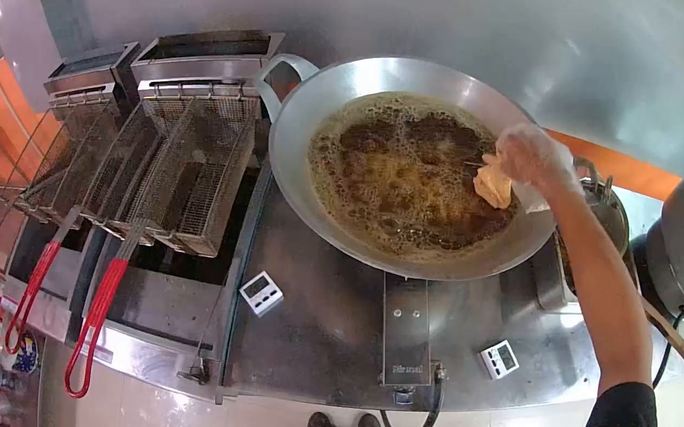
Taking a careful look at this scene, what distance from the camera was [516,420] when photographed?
1117mm

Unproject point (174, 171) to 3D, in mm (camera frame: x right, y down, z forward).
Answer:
(-387, -98, 692)

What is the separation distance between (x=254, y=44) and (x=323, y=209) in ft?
1.482

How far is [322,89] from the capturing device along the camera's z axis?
61.4cm

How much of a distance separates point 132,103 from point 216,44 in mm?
260

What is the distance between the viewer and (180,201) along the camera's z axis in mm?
698

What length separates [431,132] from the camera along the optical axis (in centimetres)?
63.1

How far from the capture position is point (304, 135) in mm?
564

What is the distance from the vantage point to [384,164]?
0.584 meters

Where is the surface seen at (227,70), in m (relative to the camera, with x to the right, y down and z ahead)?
(-0.268, -0.321, 0.672)

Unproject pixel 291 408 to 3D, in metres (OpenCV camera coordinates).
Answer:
(-0.251, 0.850, 1.283)

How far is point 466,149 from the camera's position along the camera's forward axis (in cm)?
61.3

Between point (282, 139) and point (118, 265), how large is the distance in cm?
31.6

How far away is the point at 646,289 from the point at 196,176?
1264 millimetres

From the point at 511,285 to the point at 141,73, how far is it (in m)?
1.059

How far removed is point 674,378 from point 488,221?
0.795 meters

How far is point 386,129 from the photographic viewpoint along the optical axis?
633mm

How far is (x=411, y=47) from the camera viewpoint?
0.846 m
